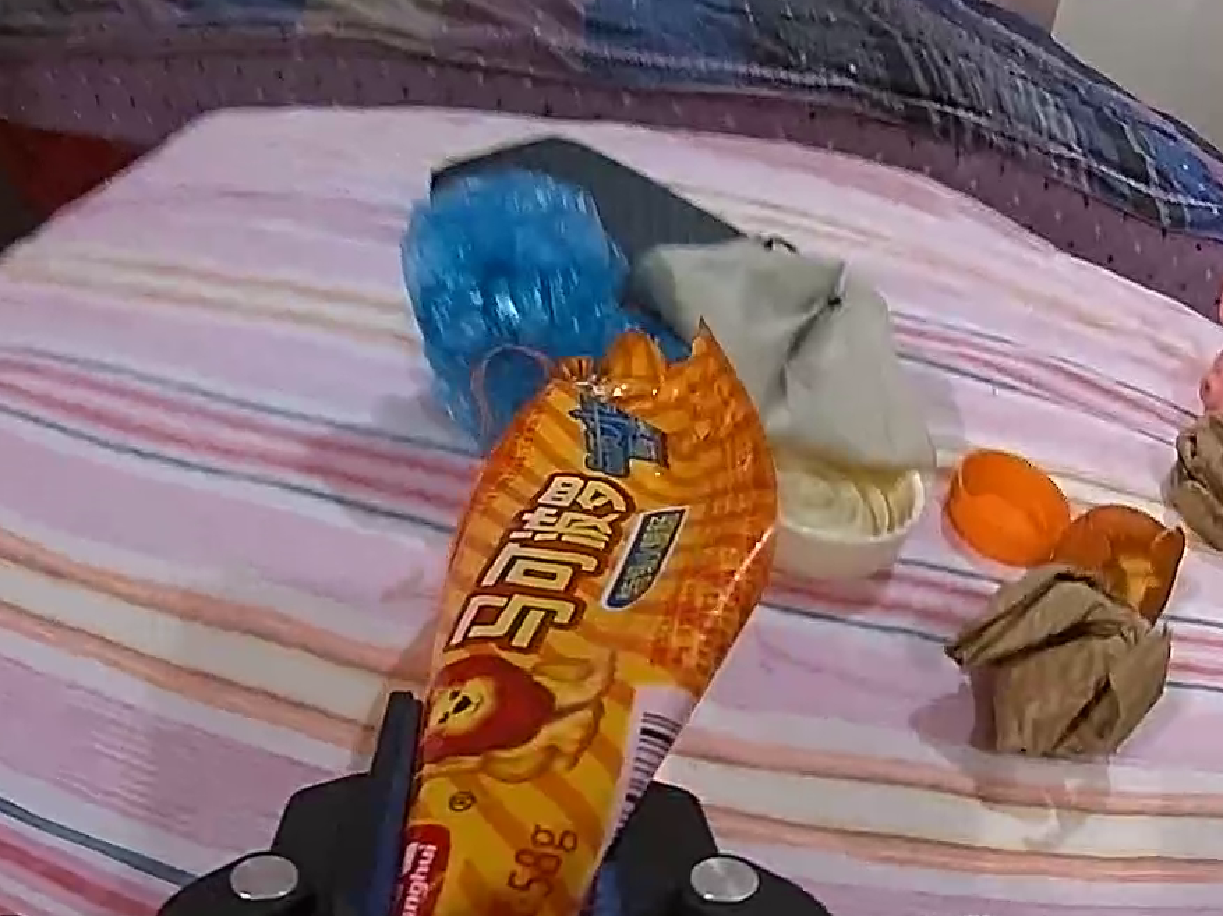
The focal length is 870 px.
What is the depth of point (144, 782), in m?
0.15
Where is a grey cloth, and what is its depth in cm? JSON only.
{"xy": [812, 345], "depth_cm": 23.0}
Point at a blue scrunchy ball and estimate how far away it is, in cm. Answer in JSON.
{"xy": [506, 280], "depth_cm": 20.2}
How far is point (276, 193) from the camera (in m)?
0.34
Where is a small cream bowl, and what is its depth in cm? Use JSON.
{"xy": [844, 513], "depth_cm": 21.4}
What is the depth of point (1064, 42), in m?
1.55
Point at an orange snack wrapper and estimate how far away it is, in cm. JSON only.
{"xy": [604, 579], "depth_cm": 10.1}
